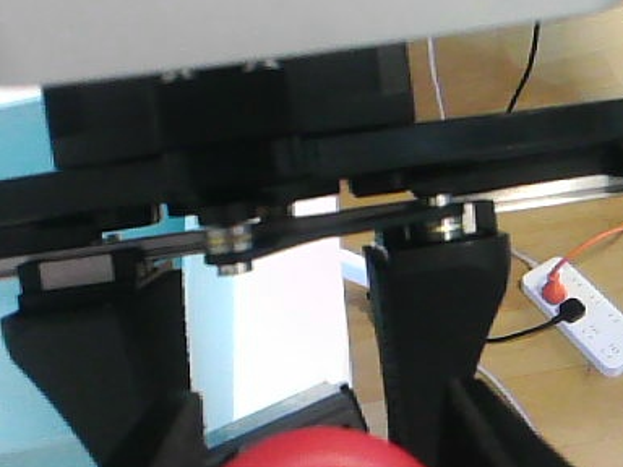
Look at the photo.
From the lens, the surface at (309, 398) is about 172 millimeters away.
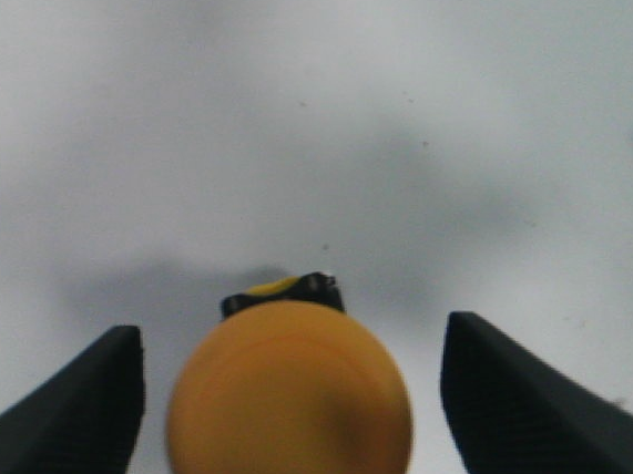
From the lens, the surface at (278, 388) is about 86 millimeters away.
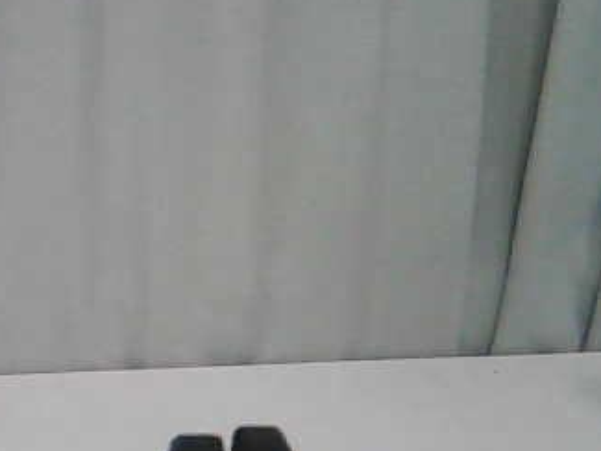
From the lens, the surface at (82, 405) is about 619 millimeters away.
